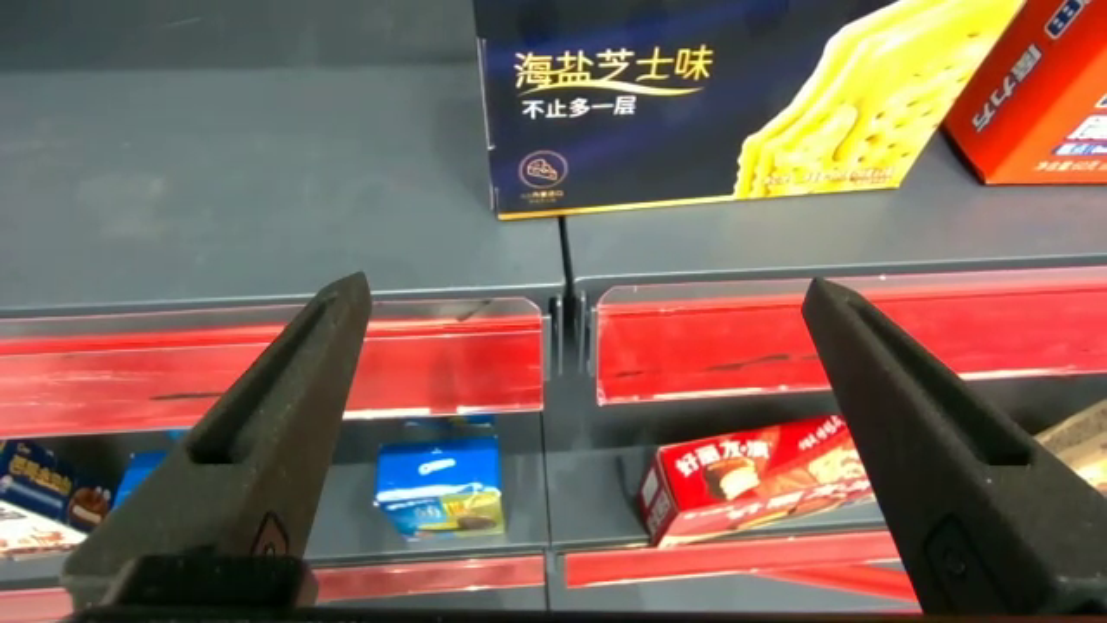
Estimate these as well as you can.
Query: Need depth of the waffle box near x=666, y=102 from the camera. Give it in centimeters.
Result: 17.6
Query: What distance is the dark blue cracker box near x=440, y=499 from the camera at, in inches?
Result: 17.2
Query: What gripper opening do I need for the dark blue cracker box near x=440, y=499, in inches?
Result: 3.7
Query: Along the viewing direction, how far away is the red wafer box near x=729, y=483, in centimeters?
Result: 43.9
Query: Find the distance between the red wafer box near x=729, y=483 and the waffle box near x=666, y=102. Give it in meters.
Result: 0.346
